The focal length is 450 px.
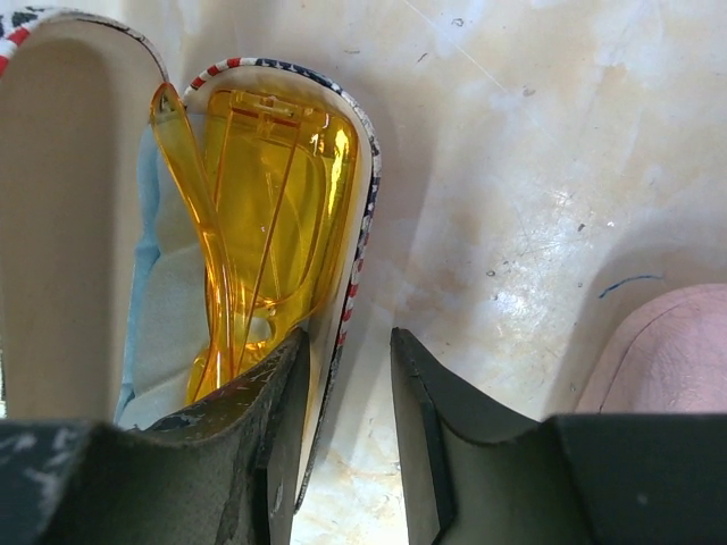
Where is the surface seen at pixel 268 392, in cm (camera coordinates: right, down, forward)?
(-1.9, 2.4, 9.0)

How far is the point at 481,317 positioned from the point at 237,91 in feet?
0.327

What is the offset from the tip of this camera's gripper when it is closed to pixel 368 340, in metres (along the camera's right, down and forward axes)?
(0.005, 0.002, 0.005)

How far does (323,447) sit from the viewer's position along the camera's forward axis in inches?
6.85

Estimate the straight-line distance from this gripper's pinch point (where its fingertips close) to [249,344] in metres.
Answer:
0.033

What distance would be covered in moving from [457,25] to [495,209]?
0.051m

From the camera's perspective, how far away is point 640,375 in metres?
0.109

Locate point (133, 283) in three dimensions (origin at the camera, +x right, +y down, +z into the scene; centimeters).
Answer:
(-7.0, 0.2, 13.6)

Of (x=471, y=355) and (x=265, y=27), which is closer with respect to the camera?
(x=265, y=27)

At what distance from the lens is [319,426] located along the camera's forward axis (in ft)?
0.530

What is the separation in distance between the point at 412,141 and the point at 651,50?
6.3 centimetres

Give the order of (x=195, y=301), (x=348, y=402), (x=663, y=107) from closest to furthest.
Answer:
(x=663, y=107), (x=195, y=301), (x=348, y=402)

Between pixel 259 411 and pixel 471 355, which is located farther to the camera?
pixel 471 355

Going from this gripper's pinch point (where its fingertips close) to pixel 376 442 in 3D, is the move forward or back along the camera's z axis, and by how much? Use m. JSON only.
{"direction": "forward", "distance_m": 0.019}

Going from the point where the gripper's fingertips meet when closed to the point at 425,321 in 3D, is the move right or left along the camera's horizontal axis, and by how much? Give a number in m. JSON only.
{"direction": "right", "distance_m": 0.024}

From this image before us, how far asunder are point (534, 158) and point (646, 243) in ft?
0.134

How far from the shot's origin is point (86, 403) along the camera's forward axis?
5.44 inches

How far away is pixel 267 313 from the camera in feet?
0.452

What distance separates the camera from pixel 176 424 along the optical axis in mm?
72

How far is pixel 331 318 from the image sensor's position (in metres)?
0.141

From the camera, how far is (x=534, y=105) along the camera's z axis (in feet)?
0.391

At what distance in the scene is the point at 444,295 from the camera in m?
0.143

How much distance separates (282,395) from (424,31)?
0.100 metres

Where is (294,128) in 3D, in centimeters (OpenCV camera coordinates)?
(-1.9, -4.2, 12.6)

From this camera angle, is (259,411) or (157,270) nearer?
(259,411)

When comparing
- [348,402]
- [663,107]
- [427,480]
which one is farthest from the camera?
[348,402]
